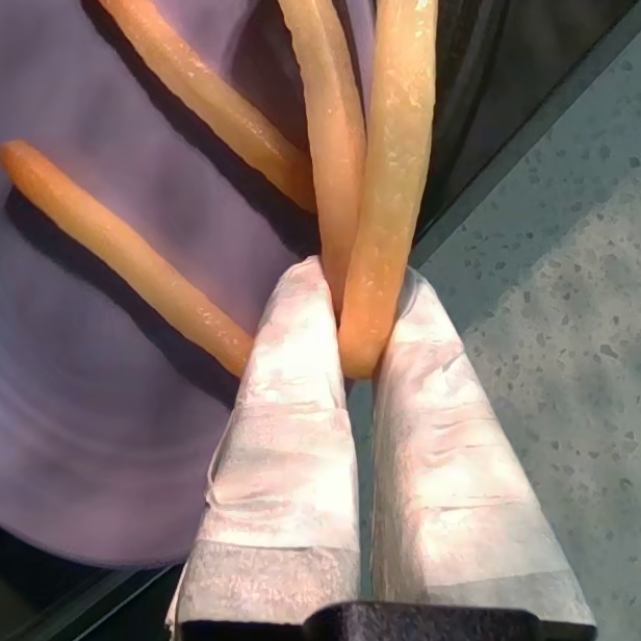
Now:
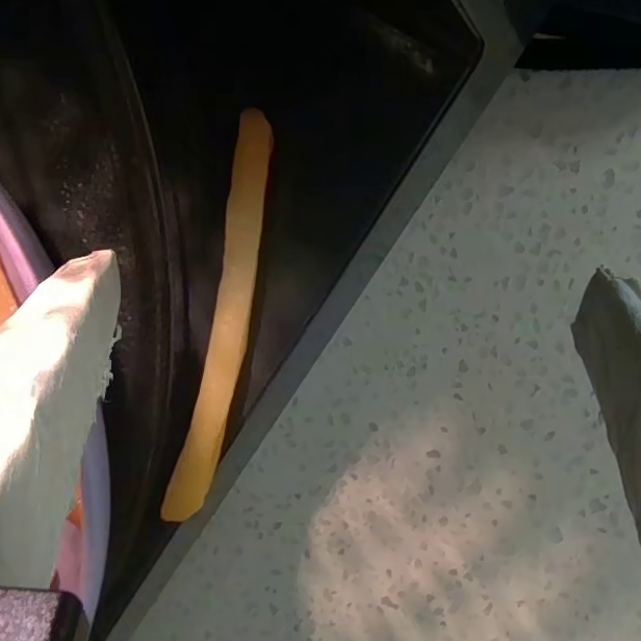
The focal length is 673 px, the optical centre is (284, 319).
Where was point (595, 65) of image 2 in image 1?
out of view
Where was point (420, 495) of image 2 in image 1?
out of view
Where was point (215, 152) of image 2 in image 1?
out of view
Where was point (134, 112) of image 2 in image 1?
out of view
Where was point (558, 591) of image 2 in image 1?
out of view
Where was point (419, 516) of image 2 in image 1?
out of view
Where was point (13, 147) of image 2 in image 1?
out of view
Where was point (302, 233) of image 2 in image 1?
out of view
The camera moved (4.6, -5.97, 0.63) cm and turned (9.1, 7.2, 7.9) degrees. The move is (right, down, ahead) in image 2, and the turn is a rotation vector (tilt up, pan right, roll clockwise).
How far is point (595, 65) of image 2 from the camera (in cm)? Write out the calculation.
In image 1: out of view, so can't triangulate
Depth: about 16.7 cm
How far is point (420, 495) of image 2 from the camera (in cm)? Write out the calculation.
In image 1: out of view, so can't triangulate
Depth: about 20.7 cm
